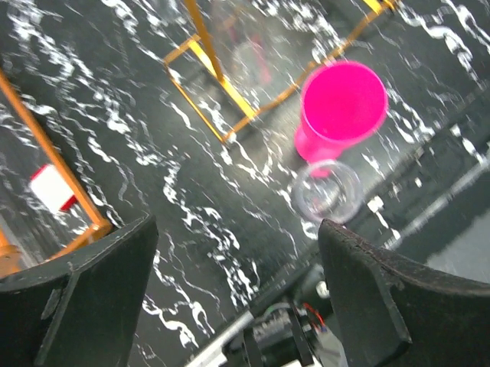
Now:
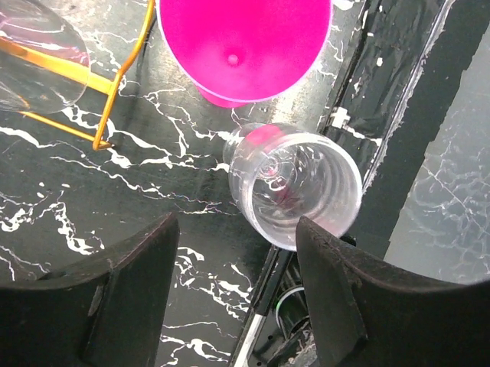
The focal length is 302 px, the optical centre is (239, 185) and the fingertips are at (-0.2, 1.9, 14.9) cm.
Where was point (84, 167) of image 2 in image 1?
[204, 150]
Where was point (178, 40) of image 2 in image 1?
[311, 96]
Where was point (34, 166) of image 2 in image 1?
[178, 135]
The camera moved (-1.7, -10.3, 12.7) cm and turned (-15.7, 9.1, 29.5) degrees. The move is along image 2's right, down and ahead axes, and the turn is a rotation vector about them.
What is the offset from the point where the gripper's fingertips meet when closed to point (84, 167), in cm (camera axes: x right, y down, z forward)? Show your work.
Match in image 1: (204, 150)
Lens distortion: small
With the camera's turn undone = (204, 150) rotated by (15.7, -9.1, -29.5) degrees = (116, 100)
Parallax in y = 100 - 167 = -67 px
Pixels from centre = 100 - 185 = -85 px
Depth = (focal length * move down - pixels from centre * move ahead) / parallax = (302 * (-10.3) - (-85) * 12.7) / (-67) = (-3110.6 - (-1079.5)) / (-67) = -2031.1 / (-67) = 30.3 cm
Right of the camera ~ -15.7 cm
Down from the camera ~ -1.9 cm
Offset = (right, down, depth) - fingertips = (-15.7, -1.9, 30.3) - (-0.2, 1.9, 14.9) = (-15.5, -3.8, 15.4) cm
If I closed now, would that point be between the fingertips? no
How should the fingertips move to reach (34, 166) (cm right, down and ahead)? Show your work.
Match in image 1: (178, 135)
Lens distortion: small
With the camera's turn undone = (178, 135) rotated by (15.7, -9.1, -29.5) degrees = (79, 98)
Parallax in y = 98 - 166 = -68 px
Pixels from centre = 98 - 185 = -87 px
Depth = (focal length * move down - pixels from centre * move ahead) / parallax = (302 * (-10.3) - (-87) * 12.7) / (-68) = (-3110.6 - (-1104.9)) / (-68) = -2005.7 / (-68) = 29.5 cm
Right of the camera ~ -20.4 cm
Down from the camera ~ -1.9 cm
Offset = (right, down, depth) - fingertips = (-20.4, -1.9, 29.5) - (-0.2, 1.9, 14.9) = (-20.2, -3.8, 14.6) cm
If I closed now, would that point be between the fingertips? no
